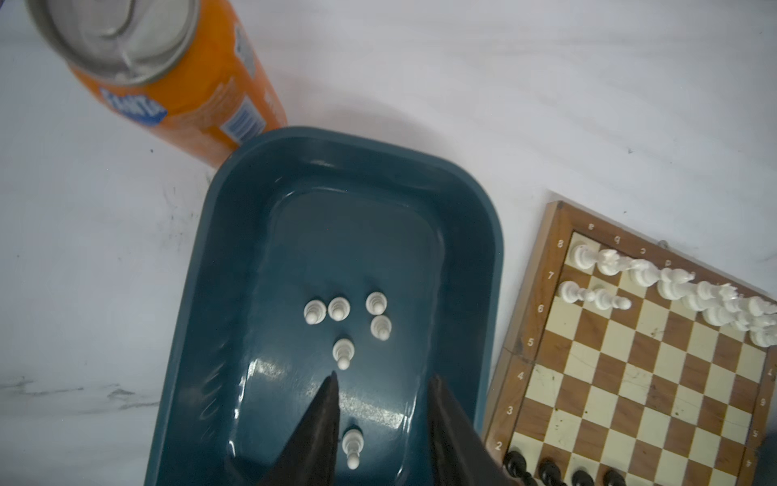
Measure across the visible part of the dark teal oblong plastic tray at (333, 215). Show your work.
Real size ≈ 16.5 cm
Opposite edges: (182, 297), (490, 358)
Size in the image = √((490 − 182)² + (358 − 297)²) = 314 px
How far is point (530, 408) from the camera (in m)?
0.208
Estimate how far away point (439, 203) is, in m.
0.195
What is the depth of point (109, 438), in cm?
18.6
